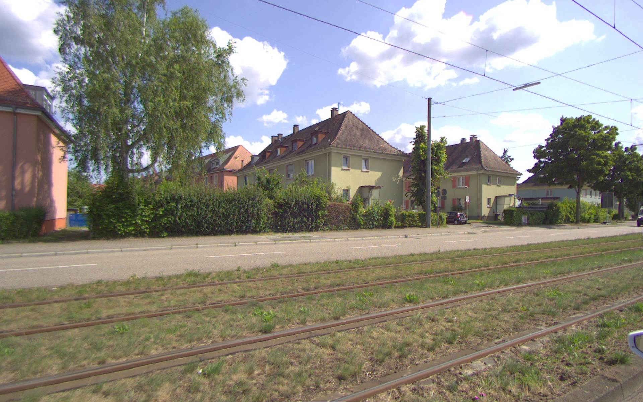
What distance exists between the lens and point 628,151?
169 ft

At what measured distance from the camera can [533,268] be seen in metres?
8.02

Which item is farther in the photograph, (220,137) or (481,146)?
(481,146)

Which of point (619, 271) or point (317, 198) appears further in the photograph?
point (317, 198)

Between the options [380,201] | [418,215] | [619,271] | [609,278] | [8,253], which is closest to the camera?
[609,278]

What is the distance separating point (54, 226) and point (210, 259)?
2004 cm

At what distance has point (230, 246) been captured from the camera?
14.4m

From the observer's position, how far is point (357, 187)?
29.6 meters

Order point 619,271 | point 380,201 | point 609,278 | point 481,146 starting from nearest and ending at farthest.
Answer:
point 609,278, point 619,271, point 380,201, point 481,146

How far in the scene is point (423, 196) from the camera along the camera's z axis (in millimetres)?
31052

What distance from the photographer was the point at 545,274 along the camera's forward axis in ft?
24.6

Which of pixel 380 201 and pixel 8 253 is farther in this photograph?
pixel 380 201

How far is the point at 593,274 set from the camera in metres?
7.52

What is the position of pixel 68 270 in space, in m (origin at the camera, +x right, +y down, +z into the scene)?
(-6.45, 1.62, 8.34)

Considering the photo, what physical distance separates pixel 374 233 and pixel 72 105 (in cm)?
1689

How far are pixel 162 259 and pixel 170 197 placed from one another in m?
8.58

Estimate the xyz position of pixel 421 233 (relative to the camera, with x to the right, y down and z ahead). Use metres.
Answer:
(6.27, 1.88, 21.12)

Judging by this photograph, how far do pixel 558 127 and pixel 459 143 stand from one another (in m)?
12.6

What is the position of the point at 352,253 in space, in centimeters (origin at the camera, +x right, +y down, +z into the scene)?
(97, 164, 1123)

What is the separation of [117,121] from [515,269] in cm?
1679

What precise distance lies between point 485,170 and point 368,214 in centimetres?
2510

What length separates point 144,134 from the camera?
18672mm

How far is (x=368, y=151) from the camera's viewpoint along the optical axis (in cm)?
3008
